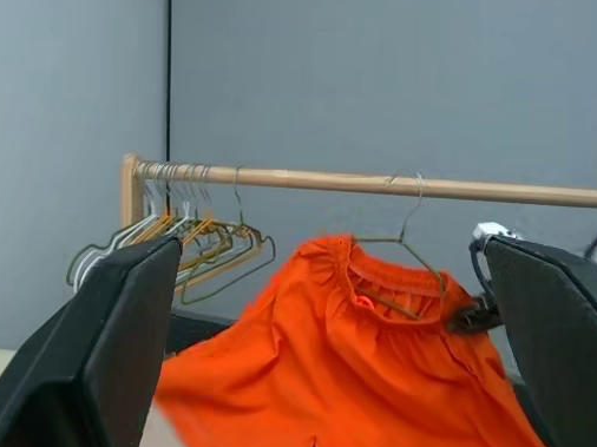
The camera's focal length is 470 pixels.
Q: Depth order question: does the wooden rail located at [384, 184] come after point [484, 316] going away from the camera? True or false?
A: True.
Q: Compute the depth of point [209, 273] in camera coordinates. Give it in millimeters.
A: I'd estimate 745 mm.
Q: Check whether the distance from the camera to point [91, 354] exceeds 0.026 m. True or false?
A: True.
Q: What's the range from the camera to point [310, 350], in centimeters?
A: Estimated at 56.6 cm.
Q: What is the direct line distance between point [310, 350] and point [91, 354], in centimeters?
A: Roughly 52.3 cm in a straight line.
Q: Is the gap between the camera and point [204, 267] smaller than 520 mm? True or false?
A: False.
